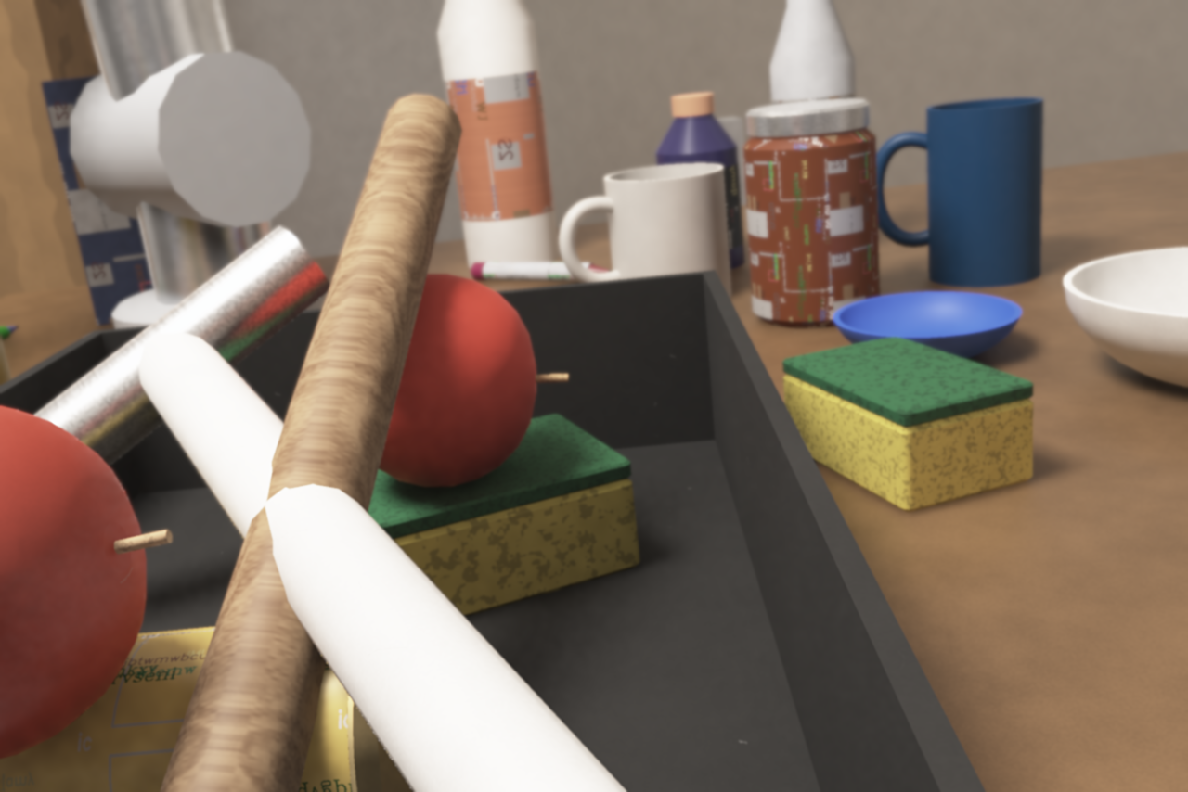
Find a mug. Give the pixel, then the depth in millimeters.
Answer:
[657,223], 717 millimeters

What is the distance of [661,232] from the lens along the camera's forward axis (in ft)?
2.354

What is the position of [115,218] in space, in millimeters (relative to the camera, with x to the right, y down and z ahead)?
(-356, -132, 859)

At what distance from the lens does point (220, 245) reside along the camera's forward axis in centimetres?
72.4

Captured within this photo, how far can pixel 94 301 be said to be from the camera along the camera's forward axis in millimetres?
869

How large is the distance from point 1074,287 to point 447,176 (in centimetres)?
32.5

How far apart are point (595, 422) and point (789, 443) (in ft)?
0.723

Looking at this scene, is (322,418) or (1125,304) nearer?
(322,418)

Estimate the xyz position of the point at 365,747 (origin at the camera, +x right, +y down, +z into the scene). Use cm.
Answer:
(-4.6, 7.0, 23.0)

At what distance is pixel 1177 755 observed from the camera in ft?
0.875

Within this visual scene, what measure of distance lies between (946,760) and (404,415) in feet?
0.680

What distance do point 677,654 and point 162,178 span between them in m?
0.490

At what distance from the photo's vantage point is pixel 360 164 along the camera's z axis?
3.968m

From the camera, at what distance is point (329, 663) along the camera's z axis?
215mm

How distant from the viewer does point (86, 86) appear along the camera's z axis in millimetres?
740

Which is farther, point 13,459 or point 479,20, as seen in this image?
point 479,20

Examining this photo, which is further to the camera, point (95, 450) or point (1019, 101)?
point (1019, 101)

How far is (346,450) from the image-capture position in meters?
0.267

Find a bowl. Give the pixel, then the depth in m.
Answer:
(932,320), 0.618 m
